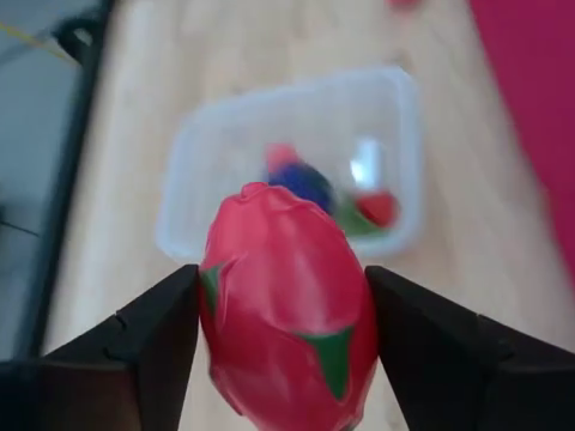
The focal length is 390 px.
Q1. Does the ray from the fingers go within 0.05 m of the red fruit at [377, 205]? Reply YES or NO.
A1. NO

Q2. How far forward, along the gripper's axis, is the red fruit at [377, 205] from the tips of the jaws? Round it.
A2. about 12 cm

